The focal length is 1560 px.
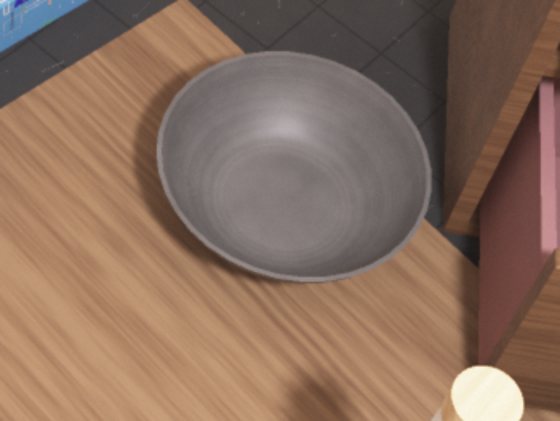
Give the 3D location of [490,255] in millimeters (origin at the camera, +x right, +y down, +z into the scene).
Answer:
(124, 26, 921)

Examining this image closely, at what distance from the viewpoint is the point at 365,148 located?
3.179ft

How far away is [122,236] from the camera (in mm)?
925

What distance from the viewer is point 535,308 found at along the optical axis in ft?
2.65

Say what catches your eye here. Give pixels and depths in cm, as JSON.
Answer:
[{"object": "bowl", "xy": [293, 167], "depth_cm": 97.0}]

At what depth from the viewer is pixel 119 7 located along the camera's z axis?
3.358 ft

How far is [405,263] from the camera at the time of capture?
0.95 m

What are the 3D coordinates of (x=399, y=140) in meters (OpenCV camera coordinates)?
(0.073, -0.043, 0.955)

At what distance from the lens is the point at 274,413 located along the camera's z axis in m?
0.88

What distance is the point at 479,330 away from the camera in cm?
91.8

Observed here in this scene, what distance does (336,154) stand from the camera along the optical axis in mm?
975
